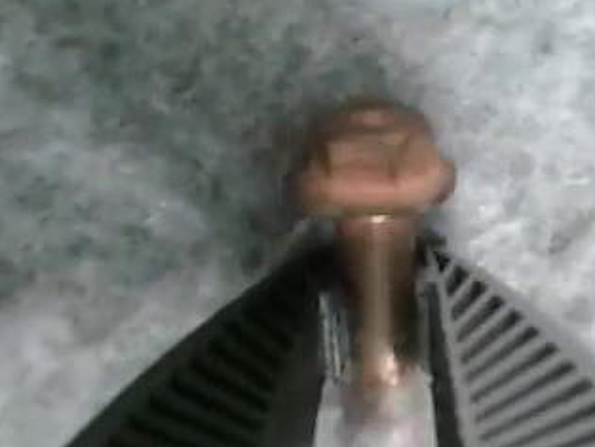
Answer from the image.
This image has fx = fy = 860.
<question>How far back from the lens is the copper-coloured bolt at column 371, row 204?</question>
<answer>approx. 3.9 in</answer>
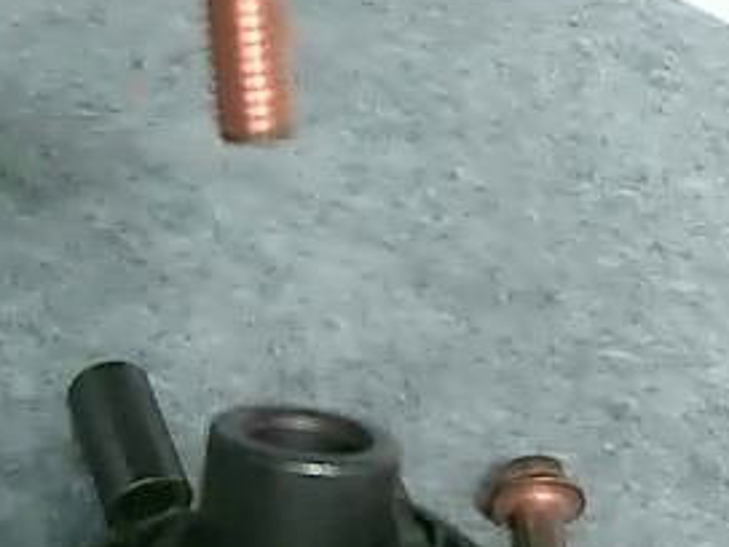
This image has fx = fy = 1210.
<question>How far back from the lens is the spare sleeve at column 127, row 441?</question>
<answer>approx. 9.5 in</answer>
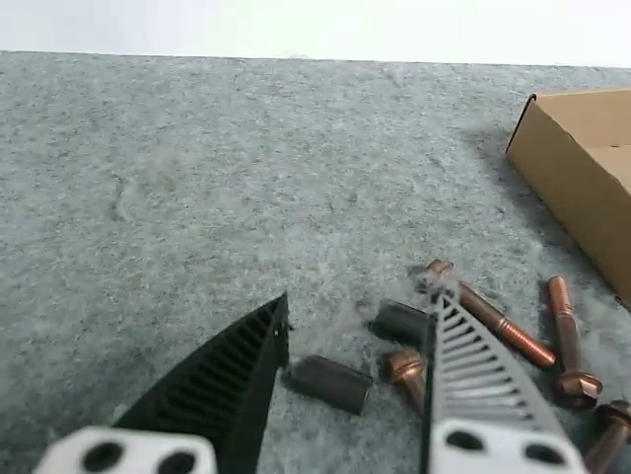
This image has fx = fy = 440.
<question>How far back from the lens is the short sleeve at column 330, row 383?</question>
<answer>approx. 7.5 in</answer>
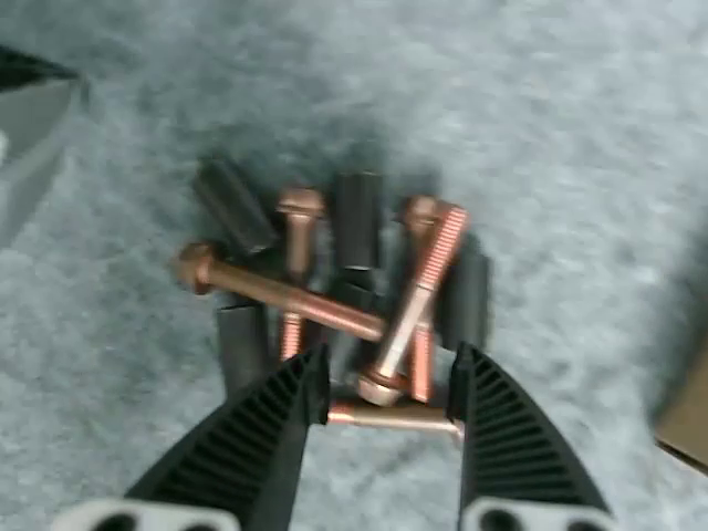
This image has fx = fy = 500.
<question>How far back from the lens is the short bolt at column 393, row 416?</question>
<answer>approx. 7.0 in</answer>
